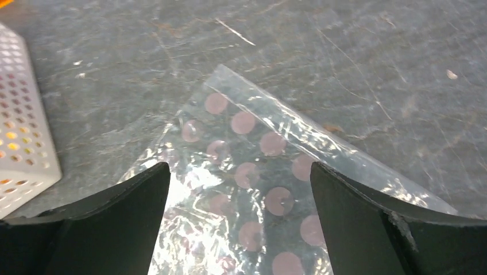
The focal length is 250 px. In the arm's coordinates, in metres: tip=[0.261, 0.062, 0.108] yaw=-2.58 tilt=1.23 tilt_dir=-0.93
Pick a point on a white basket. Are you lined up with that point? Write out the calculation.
White basket: pixel (29, 164)
Spot straight below the gripper: (263, 188)
Offset right in the image ~ -0.245 m
Offset up in the image ~ 0.025 m
Image right, in the arm's axes = (cos(yaw), sin(yaw)) = (cos(-2.58), sin(-2.58)) = (-0.846, -0.533)
Image up, in the arm's axes = (-sin(yaw), cos(yaw)) = (0.533, -0.846)
Move = offset right * image right + offset up * image up = -0.245 * (-0.846, -0.533) + 0.025 * (0.533, -0.846) = (0.221, 0.109) m
Goal = tip + move = (0.261, 0.062) + (0.221, 0.109) = (0.482, 0.171) m
Length of the move = sqrt(0.221**2 + 0.109**2) = 0.246 m
Lined up (within 0.02 m)? 0.246 >= 0.02, so no
